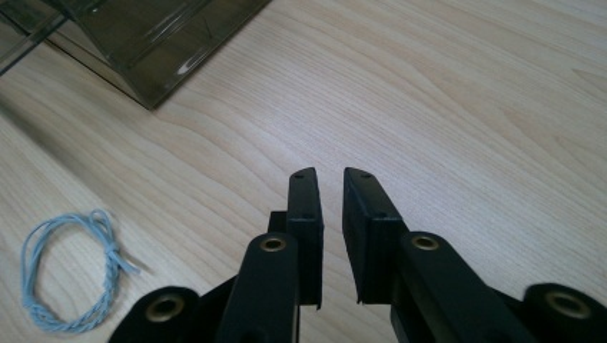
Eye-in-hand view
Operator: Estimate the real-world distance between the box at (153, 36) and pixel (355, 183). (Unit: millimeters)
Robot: Estimated: 146mm.
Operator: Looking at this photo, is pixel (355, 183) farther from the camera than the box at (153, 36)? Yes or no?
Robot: No.
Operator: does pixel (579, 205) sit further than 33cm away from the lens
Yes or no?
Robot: No.
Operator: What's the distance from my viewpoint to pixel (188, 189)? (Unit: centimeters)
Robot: 17.7cm, roughly.
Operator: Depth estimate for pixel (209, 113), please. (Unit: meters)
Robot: Approximately 0.198m.
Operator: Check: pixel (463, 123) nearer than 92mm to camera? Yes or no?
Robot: No.
